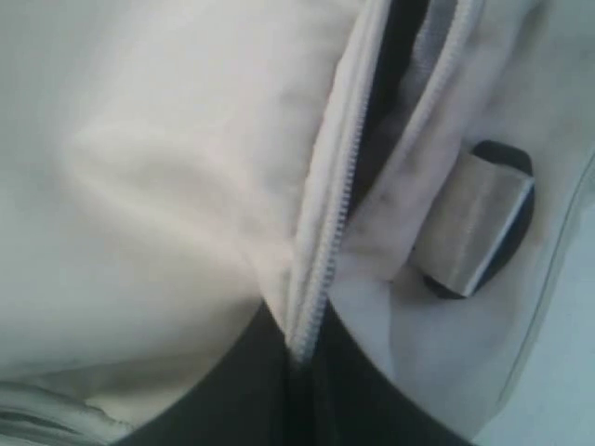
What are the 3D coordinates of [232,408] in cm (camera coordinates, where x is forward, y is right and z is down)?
(6.7, -0.9, 3.0)

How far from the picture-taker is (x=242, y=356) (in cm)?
8.3

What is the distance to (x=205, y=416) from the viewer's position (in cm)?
6.4

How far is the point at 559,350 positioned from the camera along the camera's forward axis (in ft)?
0.963

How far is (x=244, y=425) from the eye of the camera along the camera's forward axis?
0.204 feet

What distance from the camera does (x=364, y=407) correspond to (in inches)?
2.72

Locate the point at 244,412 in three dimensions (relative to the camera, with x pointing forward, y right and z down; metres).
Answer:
(0.066, -0.007, 0.030)

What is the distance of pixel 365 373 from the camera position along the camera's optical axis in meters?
0.079

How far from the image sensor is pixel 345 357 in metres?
0.084

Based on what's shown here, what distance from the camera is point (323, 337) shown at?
0.091 metres

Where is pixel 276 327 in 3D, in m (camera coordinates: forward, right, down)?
(0.094, -0.004, 0.026)

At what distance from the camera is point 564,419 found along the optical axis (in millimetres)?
292
